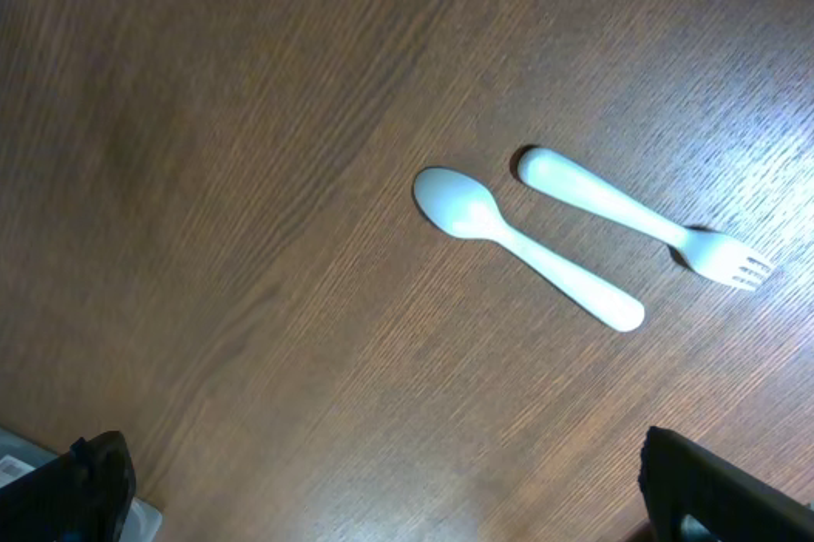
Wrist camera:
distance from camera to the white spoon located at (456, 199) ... 0.28m.
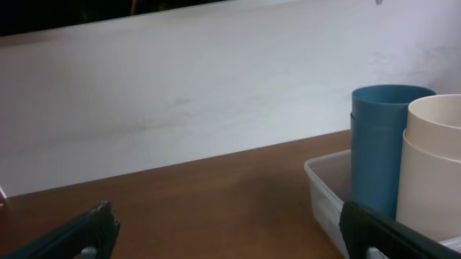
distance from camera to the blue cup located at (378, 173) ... 0.31m.
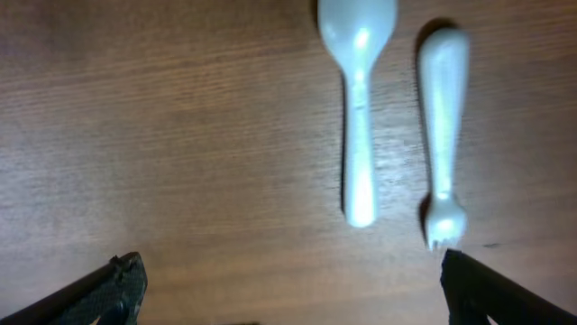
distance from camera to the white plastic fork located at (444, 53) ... 0.14m.
